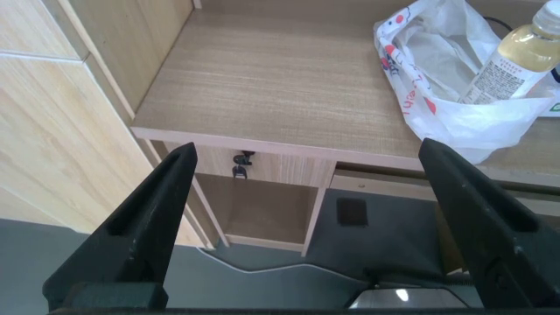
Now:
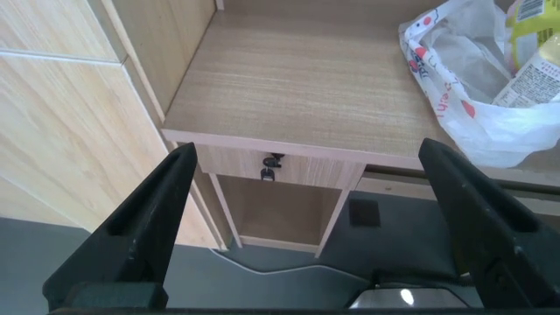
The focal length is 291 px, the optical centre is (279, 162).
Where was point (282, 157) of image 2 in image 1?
[252, 154]
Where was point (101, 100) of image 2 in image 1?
[68, 97]
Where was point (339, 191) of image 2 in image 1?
[316, 189]
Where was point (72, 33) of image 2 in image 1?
[29, 30]
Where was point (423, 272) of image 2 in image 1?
[410, 271]
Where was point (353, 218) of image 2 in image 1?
[341, 217]
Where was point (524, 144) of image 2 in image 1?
[486, 141]
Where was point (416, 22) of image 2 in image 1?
[389, 20]
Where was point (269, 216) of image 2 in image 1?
[254, 215]
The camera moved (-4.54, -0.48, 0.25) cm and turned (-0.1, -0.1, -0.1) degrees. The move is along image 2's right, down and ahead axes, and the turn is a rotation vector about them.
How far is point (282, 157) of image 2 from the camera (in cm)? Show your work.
Match in image 1: (252, 154)
Lens distortion: small
Without the rotation = (252, 154) rotated by (0.1, 0.1, 0.1) degrees = (253, 153)
Disparity in x = 253 − 282 = -29 px
Pixels from centre = 253 − 279 = -26 px
Depth = (focal length × move right − pixels from centre × move ahead) ÷ disparity = (291 × (-4.54) − (-26) × 0.25) ÷ (-29) = (-1321.14 − (-6.5)) ÷ (-29) = -1314.64 ÷ (-29) = 45.3 cm
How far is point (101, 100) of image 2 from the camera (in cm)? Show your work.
Match in image 1: (68, 97)
Lens distortion: small
Without the rotation = (68, 97) rotated by (0.1, 0.1, 0.1) degrees = (69, 96)
Disparity in x = 69 − 101 = -32 px
Pixels from centre = 69 − 279 = -210 px
Depth = (focal length × move right − pixels from centre × move ahead) ÷ disparity = (291 × (-4.54) − (-210) × 0.25) ÷ (-32) = (-1321.14 − (-52.5)) ÷ (-32) = -1268.64 ÷ (-32) = 39.6 cm
